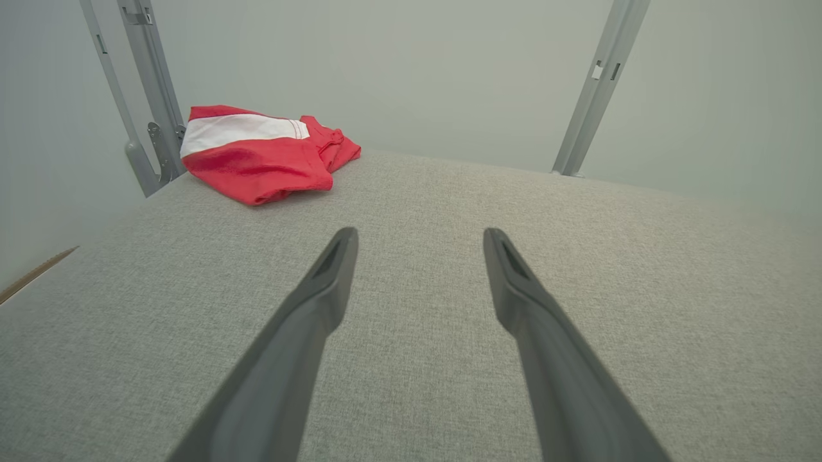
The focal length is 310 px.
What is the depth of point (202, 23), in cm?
65.8
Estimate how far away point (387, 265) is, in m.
0.264
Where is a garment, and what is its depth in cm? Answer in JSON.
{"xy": [261, 156], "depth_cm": 34.2}
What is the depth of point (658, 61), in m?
0.637
